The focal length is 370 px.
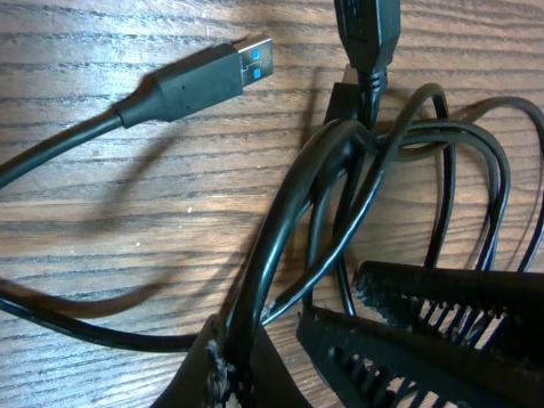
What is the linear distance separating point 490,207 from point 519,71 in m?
0.079

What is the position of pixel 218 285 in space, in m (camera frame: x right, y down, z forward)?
(-0.020, 0.030, 0.134)

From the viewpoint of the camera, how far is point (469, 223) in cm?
22.8

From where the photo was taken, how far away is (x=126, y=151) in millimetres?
103

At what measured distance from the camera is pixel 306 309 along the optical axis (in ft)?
0.469

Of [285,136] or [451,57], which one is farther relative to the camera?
[451,57]

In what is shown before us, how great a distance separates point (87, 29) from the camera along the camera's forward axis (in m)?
0.089

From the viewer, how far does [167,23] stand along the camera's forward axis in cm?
10.0

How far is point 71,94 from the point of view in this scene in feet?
0.298

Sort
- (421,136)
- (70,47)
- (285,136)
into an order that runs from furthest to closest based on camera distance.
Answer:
(421,136) → (285,136) → (70,47)

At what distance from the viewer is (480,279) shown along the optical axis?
0.151 m

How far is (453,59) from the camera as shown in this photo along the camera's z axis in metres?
0.177

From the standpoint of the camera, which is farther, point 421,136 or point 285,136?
point 421,136

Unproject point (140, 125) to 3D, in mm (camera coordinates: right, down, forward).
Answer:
(-38, -22, 103)

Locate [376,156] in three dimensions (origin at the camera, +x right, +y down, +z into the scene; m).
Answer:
(0.036, -0.016, 0.133)

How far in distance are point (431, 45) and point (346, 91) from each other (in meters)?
0.064

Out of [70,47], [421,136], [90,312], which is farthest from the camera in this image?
[421,136]

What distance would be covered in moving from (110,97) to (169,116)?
0.016m

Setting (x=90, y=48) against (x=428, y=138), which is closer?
(x=90, y=48)

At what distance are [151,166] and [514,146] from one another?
0.729 ft

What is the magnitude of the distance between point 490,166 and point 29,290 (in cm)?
23.3

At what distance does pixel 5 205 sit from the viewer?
8.9cm
